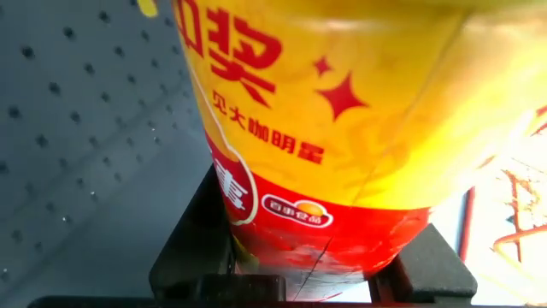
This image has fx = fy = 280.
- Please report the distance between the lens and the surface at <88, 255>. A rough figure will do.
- 22 cm
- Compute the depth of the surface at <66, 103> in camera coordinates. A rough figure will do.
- 18 cm
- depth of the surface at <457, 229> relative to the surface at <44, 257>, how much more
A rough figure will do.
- 4 cm
